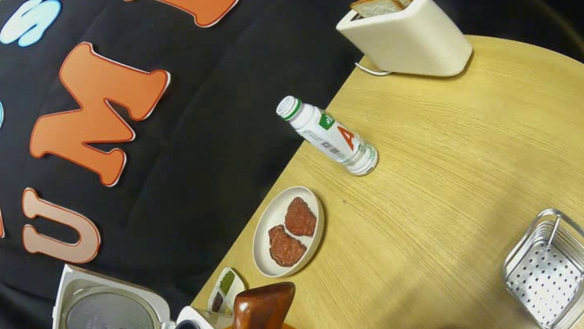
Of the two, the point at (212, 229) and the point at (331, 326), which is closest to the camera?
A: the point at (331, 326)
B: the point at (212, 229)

A

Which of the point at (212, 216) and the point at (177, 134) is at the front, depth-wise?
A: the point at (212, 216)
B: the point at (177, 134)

B

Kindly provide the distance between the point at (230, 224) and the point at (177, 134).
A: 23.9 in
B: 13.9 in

B

